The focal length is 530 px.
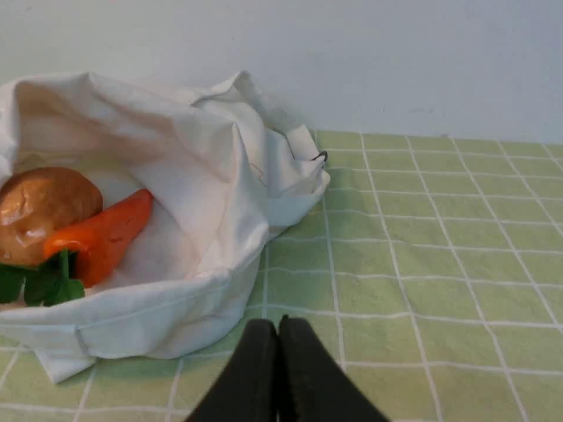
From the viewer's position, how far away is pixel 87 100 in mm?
343

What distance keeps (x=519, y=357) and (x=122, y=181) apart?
0.311 meters

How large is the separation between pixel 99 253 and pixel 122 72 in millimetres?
293

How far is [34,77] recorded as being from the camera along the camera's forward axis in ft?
1.055

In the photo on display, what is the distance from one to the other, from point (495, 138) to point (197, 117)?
38.4cm

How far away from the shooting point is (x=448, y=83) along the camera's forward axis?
22.07 inches

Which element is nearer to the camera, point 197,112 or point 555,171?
point 197,112

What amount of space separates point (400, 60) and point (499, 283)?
0.851 feet

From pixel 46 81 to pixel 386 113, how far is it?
0.367m

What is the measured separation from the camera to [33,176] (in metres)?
0.337

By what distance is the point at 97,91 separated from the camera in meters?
0.338

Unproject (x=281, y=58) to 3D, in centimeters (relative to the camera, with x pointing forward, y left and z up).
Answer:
(54.8, 0.0, 15.6)

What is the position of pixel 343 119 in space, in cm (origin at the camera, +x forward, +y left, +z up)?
(59.0, -6.8, 10.0)

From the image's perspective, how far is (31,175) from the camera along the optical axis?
0.336 m

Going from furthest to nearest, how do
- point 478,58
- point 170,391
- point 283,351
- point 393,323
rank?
point 478,58 > point 393,323 > point 170,391 > point 283,351

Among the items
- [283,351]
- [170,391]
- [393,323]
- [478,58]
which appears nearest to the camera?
[283,351]

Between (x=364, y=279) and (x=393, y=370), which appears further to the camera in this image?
(x=364, y=279)

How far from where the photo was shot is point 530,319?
1.188 feet

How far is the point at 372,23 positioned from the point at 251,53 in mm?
121

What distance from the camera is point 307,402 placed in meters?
0.081

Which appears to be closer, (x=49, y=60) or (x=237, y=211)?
(x=237, y=211)

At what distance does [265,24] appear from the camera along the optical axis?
528 mm

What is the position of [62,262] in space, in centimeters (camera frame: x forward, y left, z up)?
(30.5, 12.7, -3.0)
